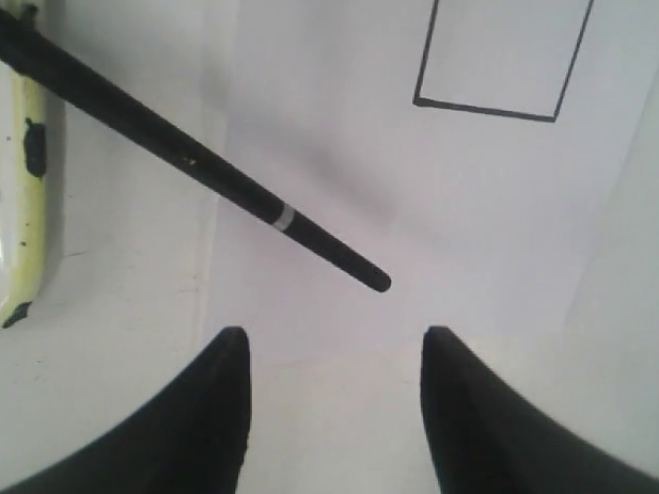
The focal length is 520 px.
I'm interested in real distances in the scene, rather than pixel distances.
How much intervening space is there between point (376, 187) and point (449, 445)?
0.132 meters

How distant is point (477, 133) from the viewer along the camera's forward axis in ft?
0.793

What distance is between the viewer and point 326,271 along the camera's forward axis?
9.14 inches

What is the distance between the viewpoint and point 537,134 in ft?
0.852

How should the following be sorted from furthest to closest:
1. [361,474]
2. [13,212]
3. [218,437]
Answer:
[361,474], [13,212], [218,437]

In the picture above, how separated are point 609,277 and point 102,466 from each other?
338 mm

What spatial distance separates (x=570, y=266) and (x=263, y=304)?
19.3cm

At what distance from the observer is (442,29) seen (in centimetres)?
21.2

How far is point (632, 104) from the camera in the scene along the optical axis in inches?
11.22

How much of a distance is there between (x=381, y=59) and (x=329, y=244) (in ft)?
0.251

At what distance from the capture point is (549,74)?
0.248 metres

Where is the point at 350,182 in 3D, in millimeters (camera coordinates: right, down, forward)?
(9, -27, 220)

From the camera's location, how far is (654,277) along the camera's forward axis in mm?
363

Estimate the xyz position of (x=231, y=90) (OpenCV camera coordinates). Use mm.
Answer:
(-34, -55, 182)

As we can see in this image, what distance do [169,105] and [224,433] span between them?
0.363ft

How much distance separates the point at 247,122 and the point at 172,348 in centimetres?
9.4

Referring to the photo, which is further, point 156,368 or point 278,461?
point 278,461

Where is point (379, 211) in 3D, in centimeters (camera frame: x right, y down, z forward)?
(2.2, -1.6, 23.3)

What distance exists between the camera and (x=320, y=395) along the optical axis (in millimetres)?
259

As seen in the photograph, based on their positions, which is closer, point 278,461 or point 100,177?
point 100,177

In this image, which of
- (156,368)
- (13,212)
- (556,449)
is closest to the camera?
(556,449)

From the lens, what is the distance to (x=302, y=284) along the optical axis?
22.9 centimetres
